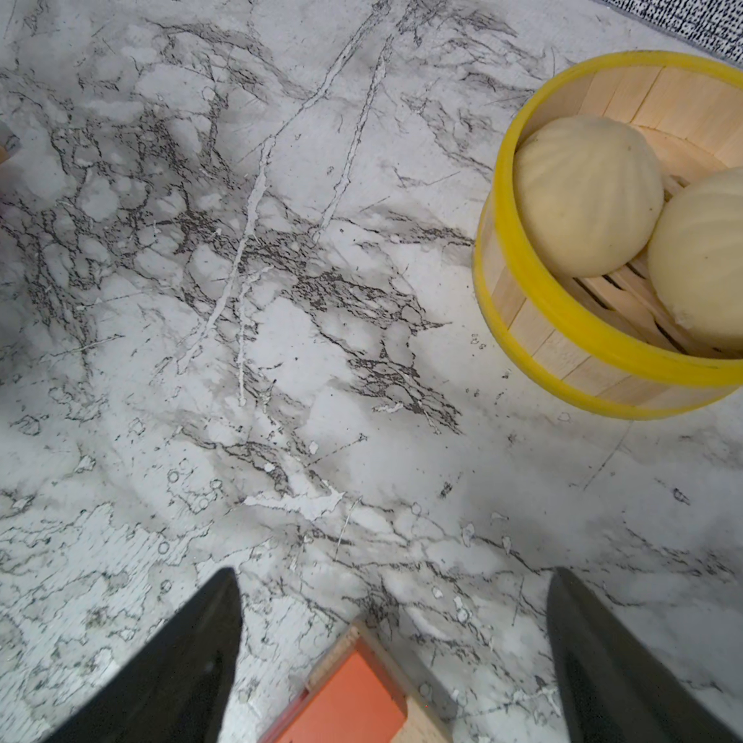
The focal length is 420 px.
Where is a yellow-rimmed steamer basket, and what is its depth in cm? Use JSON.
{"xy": [594, 338], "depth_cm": 16.6}
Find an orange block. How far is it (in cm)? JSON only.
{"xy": [354, 710], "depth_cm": 15.5}
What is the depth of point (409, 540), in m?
0.20
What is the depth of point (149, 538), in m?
0.20
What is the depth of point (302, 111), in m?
0.28
